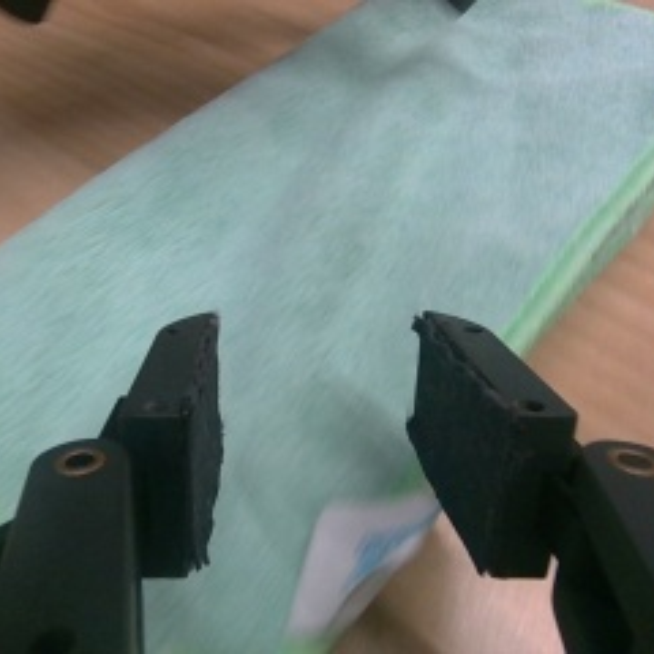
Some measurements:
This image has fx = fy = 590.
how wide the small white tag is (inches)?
0.6 inches
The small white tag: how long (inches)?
1.2 inches
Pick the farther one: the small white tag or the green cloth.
the green cloth
